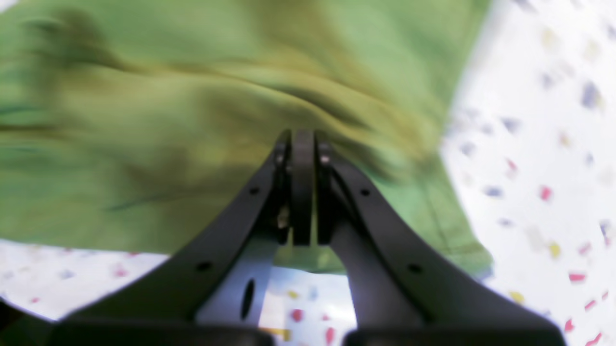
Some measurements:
Work out how far the spot at (555, 108) is from the camera's viewpoint. Answer in centimeters. Format: JSON
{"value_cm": 14}
Measure how far the t-shirt at (168, 119) and the spot at (104, 127) are from each other. Answer in centimeters. Format: JSON
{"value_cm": 4}
the depth at the t-shirt at (168, 119)? Answer in centimeters. Format: JSON
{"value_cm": 14}
Pick the farther one: the spot at (104, 127) or the spot at (396, 299). Format: JSON
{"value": "spot at (104, 127)"}
Camera distance of the spot at (422, 46)? Answer in centimeters. Format: JSON
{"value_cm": 13}
How far does the spot at (193, 165) lie from the point of view of this shot? Answer in centimeters. Format: JSON
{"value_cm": 15}
